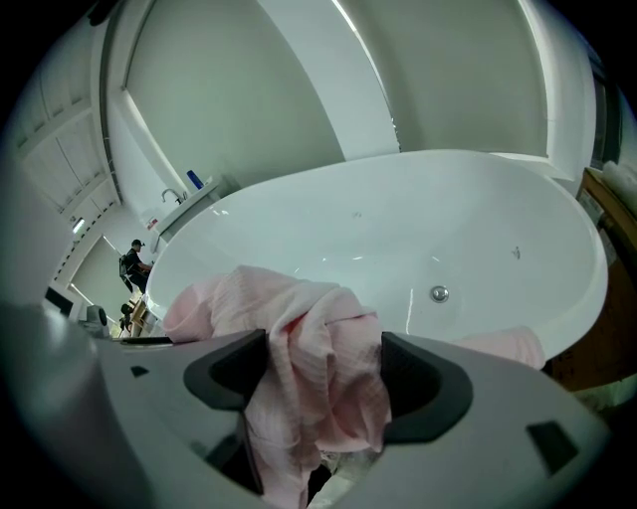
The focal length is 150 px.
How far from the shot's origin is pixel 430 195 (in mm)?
440

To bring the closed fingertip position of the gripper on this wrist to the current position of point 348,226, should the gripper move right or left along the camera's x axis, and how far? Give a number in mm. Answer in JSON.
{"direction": "right", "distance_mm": 128}

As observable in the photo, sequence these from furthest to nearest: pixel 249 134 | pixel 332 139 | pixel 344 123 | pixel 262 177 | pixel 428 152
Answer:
pixel 262 177 > pixel 249 134 > pixel 332 139 > pixel 344 123 > pixel 428 152

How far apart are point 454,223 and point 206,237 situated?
3.628ft

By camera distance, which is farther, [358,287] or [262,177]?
[262,177]

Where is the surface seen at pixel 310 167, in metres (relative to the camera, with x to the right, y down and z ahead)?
(-0.060, -0.492, 0.727)

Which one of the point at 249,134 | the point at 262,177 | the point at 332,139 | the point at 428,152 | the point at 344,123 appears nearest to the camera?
the point at 428,152

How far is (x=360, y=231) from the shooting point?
637 millimetres

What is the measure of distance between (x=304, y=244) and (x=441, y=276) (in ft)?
2.09

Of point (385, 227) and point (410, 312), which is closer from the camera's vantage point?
point (410, 312)

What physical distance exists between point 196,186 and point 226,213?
0.42 metres

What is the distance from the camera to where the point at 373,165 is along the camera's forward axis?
1.509ft

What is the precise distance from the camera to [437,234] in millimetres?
513

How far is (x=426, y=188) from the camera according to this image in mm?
431

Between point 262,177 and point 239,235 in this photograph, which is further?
point 262,177

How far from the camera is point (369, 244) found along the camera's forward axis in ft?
2.15

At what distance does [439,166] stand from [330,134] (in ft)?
1.56

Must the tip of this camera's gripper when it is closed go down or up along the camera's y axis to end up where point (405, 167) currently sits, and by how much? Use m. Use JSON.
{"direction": "up", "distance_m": 0.364}

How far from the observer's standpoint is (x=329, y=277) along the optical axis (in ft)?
2.30

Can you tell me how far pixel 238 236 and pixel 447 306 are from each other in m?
1.00

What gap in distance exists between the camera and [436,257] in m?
0.54

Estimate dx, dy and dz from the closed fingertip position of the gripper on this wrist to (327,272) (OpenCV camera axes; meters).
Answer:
(0.040, 0.013, 0.612)

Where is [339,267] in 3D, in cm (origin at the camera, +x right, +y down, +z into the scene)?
(8.9, 4.2, 71.0)

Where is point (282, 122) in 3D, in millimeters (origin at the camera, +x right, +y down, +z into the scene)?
(-192, -675, 575)

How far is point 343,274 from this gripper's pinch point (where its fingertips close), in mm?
589

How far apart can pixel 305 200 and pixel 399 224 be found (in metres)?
0.41

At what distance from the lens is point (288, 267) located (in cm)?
79.2
